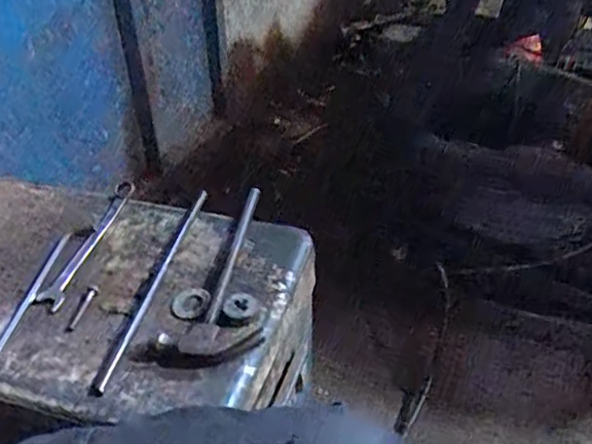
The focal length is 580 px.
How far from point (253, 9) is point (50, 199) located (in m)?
1.118

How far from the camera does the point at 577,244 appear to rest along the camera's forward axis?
1099 mm

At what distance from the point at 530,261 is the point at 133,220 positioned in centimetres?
75.8

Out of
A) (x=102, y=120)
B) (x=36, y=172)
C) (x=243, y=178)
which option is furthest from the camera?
(x=243, y=178)

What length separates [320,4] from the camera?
6.593 feet

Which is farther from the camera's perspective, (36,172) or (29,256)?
(36,172)

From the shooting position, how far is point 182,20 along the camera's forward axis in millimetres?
1414

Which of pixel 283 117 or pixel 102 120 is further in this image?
pixel 283 117

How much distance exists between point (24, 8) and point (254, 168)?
0.759 metres

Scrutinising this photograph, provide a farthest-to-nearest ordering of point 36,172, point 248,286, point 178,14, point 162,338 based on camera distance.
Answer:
point 178,14
point 36,172
point 248,286
point 162,338

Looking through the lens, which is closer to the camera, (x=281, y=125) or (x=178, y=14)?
(x=178, y=14)

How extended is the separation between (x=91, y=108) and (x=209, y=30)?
0.475 meters

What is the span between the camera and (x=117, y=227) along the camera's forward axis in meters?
0.758

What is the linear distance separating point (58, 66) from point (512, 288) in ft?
3.169

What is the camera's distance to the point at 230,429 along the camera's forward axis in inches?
14.94

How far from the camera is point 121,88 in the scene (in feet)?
4.002

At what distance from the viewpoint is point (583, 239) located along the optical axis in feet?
3.565

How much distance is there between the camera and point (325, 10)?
1.961 m

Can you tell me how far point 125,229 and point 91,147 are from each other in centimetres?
48.1

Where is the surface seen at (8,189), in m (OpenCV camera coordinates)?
(-0.409, -0.046, 0.832)

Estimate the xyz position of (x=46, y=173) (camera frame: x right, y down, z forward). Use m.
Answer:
(-0.455, -0.089, 1.066)

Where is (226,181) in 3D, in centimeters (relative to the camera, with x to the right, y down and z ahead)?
(-18.6, -10.9, 156.2)

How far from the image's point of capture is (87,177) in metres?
1.156
